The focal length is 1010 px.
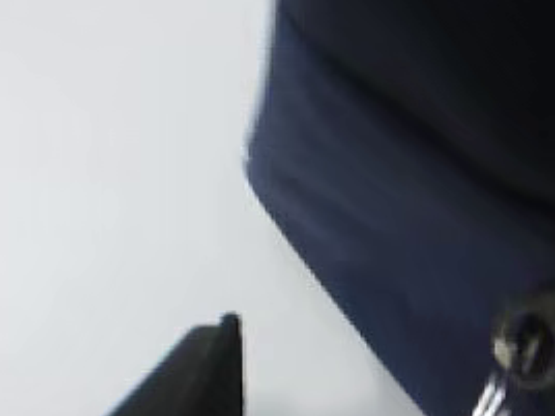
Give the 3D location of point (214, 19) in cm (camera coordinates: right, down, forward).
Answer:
(-1.3, -3.8, 20.6)

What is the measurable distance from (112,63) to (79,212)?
0.101 feet

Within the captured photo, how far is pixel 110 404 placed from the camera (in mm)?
180

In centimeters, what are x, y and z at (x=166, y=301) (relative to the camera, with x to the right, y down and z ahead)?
(-1.9, 1.7, 18.6)

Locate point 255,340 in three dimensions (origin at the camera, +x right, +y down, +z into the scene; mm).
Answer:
(-4, 24, 184)

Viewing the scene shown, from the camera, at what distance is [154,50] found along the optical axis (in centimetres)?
20.3

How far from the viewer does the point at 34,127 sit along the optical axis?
0.198 m

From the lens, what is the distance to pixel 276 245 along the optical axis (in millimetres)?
189

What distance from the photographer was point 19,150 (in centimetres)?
19.7

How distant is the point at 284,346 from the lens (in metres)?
0.183

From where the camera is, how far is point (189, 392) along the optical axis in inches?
3.92

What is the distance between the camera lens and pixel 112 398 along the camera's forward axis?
181 mm

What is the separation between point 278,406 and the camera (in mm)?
180
